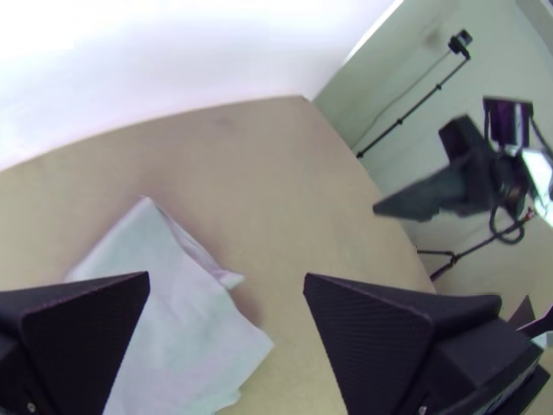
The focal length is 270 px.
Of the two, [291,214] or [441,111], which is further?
[441,111]

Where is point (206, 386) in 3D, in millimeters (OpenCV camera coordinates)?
(-57, 167, 200)

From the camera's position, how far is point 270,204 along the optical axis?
1.309 ft

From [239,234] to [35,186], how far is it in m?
0.266

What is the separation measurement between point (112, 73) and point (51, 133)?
0.370 feet

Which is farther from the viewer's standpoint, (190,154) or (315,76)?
(315,76)

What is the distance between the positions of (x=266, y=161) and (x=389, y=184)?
1530 millimetres

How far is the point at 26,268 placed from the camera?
0.171 meters

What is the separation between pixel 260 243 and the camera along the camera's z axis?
0.356 meters

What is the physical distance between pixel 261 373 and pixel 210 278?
14.1 cm

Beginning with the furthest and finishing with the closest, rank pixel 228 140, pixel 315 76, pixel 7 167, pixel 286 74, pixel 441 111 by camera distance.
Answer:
1. pixel 441 111
2. pixel 315 76
3. pixel 286 74
4. pixel 228 140
5. pixel 7 167

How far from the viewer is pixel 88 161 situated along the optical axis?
26.3 centimetres

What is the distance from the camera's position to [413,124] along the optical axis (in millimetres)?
1448

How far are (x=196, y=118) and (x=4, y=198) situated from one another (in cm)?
31.1

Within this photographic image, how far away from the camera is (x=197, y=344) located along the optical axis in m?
0.208

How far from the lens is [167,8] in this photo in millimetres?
227

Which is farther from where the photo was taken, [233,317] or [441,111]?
[441,111]

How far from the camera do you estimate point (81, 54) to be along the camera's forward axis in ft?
0.628

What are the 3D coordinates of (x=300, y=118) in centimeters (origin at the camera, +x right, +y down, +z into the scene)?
(5.9, -19.9, 57.8)

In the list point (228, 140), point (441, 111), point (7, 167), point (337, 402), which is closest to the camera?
point (7, 167)

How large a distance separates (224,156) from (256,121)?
12.9 centimetres

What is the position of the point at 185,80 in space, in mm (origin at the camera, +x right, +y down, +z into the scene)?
(-137, -205, 370)

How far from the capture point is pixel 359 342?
69mm
